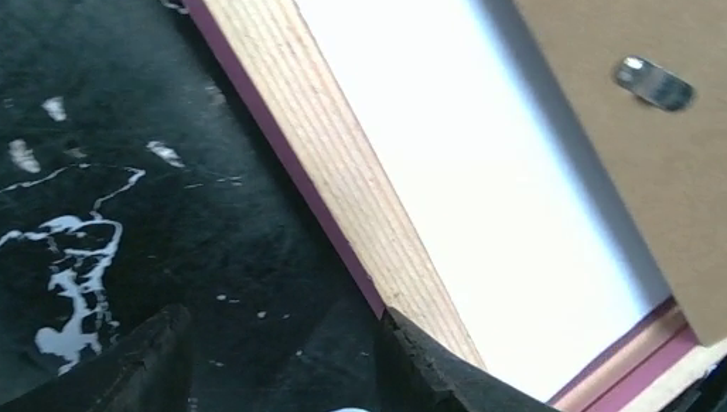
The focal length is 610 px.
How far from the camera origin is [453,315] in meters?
0.173

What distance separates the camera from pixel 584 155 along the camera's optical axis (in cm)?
18.8

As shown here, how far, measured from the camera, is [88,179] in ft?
0.410

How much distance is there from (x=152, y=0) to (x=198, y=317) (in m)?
0.074

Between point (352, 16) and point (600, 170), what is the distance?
0.312 feet

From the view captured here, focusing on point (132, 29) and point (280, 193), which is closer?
point (132, 29)

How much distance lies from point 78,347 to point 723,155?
0.178m

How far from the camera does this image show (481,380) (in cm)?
9.8

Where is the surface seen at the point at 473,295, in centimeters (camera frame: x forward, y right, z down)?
(18.6, 3.2, 2.7)

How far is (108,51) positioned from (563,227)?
0.139 m

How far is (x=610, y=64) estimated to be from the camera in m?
0.164

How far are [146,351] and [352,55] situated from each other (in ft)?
0.266

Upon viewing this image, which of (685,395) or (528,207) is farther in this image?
(685,395)

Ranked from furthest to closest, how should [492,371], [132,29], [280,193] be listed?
[492,371] > [280,193] > [132,29]

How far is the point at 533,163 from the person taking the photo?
0.592ft

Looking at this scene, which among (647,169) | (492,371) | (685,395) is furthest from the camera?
(685,395)

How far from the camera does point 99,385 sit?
8.7 cm

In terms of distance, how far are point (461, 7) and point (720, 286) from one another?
0.398 feet

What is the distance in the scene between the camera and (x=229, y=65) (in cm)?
12.9

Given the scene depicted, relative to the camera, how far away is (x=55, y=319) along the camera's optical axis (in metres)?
0.130

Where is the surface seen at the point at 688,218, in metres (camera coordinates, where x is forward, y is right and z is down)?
(0.188, 0.093, 0.004)

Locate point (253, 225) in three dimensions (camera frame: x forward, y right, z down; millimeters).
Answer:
(146, -27, 5)

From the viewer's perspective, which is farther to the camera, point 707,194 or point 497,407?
point 707,194
